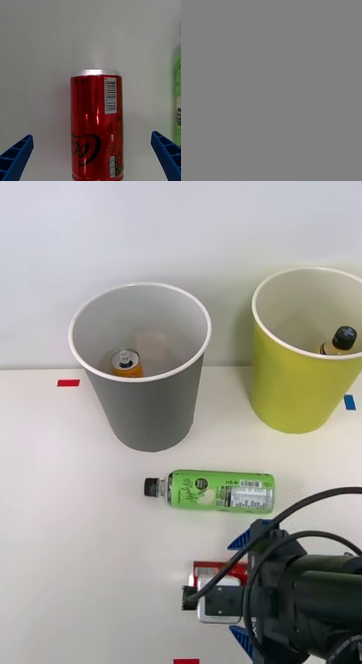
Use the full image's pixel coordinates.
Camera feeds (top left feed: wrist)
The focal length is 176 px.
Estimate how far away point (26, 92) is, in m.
0.186
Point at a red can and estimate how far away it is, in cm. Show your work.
Position in the image: (96, 128)
Opposite edges: (70, 128), (123, 128)
Size in the image = 123 − 70 = 53 px
Real size ≈ 5.0 cm
Depth = focal length × real size / size in the image = 176 × 5.0 / 53 = 16.6 cm
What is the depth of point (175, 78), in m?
0.242
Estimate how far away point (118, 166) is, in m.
0.159
